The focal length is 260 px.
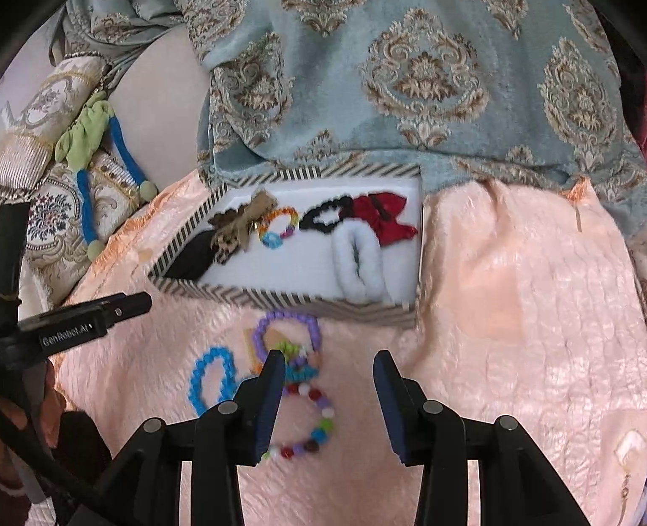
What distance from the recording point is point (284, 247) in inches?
12.21

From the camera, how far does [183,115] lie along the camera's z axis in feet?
1.75

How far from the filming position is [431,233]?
9.70 inches

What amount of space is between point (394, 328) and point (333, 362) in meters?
0.06

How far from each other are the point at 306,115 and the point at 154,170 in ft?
1.93

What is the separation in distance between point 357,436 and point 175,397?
173 mm

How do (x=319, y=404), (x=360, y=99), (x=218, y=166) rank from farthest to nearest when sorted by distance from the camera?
1. (x=218, y=166)
2. (x=360, y=99)
3. (x=319, y=404)

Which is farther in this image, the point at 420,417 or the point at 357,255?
the point at 357,255

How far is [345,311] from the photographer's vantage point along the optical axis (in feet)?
0.67

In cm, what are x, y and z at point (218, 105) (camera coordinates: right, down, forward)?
(-20.9, -32.5, 42.6)

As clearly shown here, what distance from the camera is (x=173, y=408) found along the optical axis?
0.614ft

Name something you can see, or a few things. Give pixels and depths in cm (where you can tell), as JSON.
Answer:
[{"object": "blue bead bracelet", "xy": [211, 379]}, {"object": "purple bead bracelet", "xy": [287, 331]}, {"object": "multicoloured bead bracelet", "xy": [314, 419]}, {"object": "striped-rimmed tray", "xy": [289, 300], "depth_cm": 21.4}, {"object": "teal patterned blanket", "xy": [407, 77], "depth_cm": 32.1}, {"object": "peach quilted bedspread", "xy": [513, 331], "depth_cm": 17.4}]

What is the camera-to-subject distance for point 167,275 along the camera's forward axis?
0.29 metres

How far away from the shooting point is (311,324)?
226 mm

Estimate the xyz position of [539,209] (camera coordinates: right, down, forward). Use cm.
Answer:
(29.7, -8.5, 26.3)

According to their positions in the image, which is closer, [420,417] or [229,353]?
[420,417]

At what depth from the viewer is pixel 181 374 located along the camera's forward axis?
21.3 cm

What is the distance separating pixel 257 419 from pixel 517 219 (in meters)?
0.31
